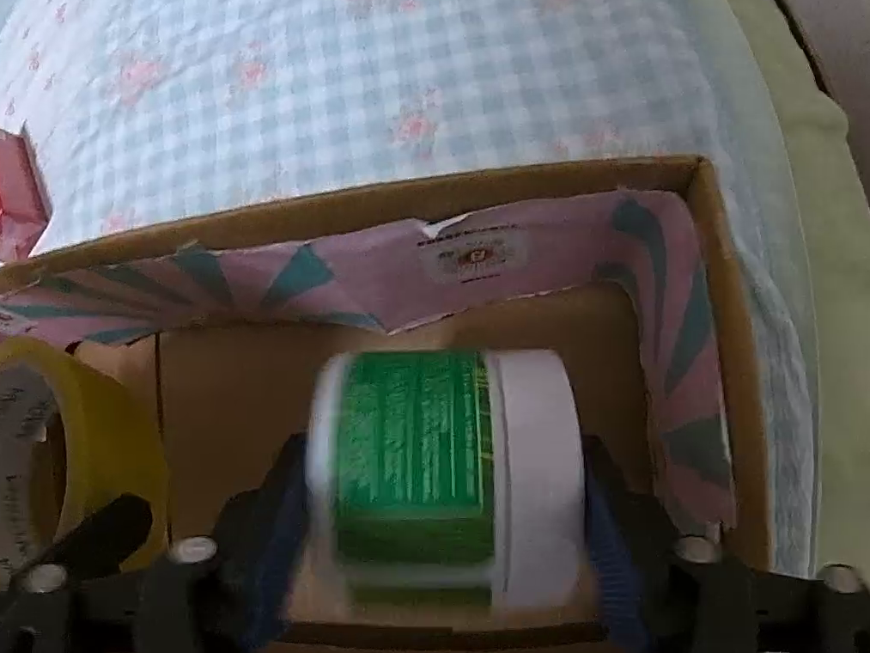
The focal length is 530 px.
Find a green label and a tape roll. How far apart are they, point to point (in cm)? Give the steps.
Green label: at (412, 441), depth ≈ 10.0 cm
Tape roll: at (97, 441), depth ≈ 12.5 cm
Gap in the image plane ≈ 9.4 cm
Depth gap = 12.5 - 10.0 = 2.5 cm
Total distance = √(gap in the image plane² + depth gap²) = √(9.4² + 2.5²) = 9.7 cm
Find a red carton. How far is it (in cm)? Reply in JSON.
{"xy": [2, 197], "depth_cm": 22.7}
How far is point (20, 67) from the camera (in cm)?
29.1
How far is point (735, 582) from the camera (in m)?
0.06
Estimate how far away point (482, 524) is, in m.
0.09
